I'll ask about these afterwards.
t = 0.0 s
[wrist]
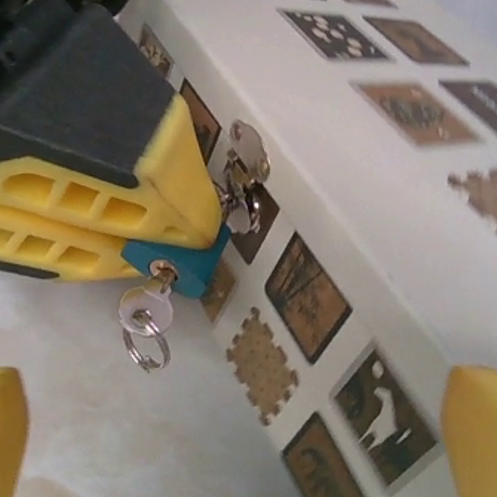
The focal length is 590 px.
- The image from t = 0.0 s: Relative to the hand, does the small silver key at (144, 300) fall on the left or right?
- Left
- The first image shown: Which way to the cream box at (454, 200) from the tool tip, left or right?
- Right
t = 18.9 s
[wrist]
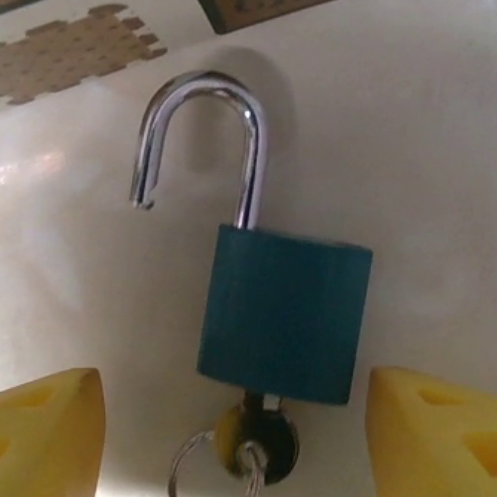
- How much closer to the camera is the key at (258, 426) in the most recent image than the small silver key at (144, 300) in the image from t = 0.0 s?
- 2.2 in
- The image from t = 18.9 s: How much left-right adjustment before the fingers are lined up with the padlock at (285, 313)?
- 0.3 in right
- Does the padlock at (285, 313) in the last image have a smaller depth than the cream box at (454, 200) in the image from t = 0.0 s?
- Yes
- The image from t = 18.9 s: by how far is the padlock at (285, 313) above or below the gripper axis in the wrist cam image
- 0.6 in up
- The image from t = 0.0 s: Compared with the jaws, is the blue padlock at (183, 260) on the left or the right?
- Left
